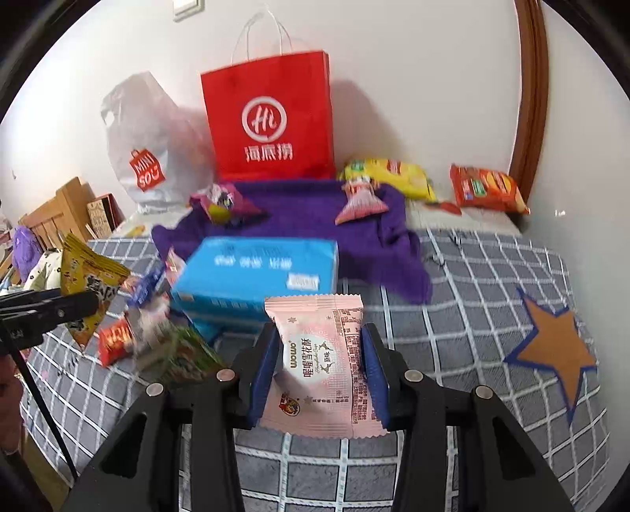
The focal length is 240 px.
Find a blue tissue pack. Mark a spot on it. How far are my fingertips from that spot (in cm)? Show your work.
Where the fingertips would meet: pixel (322, 335), depth ≈ 12.9 cm
Blue tissue pack: pixel (224, 285), depth ≈ 20.4 cm
Ahead = object depth − fingertip depth = 20.4 − 12.9 = 7.5 cm
Right of the fingertips ≈ -8.6 cm
Down from the fingertips ≈ -2.1 cm
Distance = √(ahead² + right² + down²) = √(7.5² + (-8.6)² + (-2.1)²) = 11.6 cm
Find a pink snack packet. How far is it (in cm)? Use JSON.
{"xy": [318, 395], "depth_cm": 9.3}
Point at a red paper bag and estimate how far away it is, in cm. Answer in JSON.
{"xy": [270, 111], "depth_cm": 34.7}
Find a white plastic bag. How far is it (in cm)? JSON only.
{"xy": [160, 158], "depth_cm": 36.9}
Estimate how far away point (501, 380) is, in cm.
16.5
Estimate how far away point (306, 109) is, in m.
0.338
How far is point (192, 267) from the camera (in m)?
0.222
